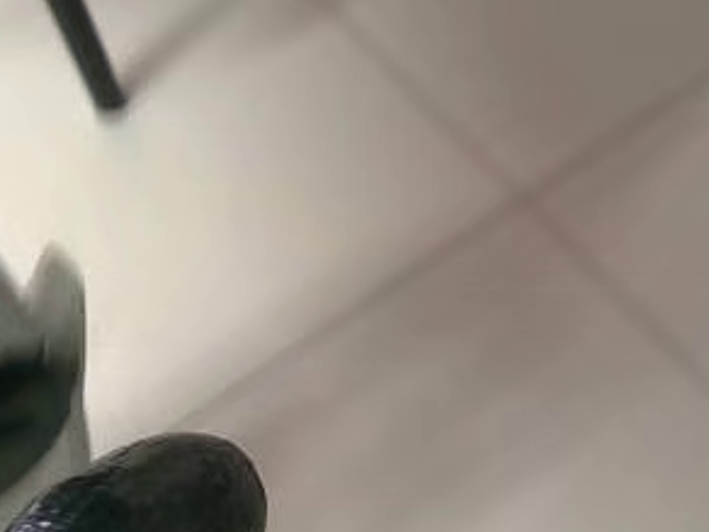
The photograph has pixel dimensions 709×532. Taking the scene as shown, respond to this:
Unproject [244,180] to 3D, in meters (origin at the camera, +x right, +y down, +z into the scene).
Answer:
(-0.090, -0.069, 0.837)

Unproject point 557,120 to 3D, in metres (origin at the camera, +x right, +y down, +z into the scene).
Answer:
(0.178, -0.127, 0.861)

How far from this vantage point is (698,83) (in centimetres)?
87.4

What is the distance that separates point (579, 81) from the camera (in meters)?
0.879

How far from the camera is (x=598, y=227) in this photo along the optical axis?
2.670ft

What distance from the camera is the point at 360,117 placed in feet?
2.841

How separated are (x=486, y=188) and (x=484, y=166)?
0.022m

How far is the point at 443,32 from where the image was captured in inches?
35.80

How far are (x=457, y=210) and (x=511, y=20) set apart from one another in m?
0.207

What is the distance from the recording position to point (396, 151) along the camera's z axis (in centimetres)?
85.1

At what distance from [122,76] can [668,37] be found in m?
0.489

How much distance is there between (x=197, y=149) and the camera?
2.791ft

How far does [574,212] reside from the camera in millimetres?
821

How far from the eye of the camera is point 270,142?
2.806ft

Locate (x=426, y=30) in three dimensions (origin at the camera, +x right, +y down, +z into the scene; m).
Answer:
(0.066, -0.213, 0.911)
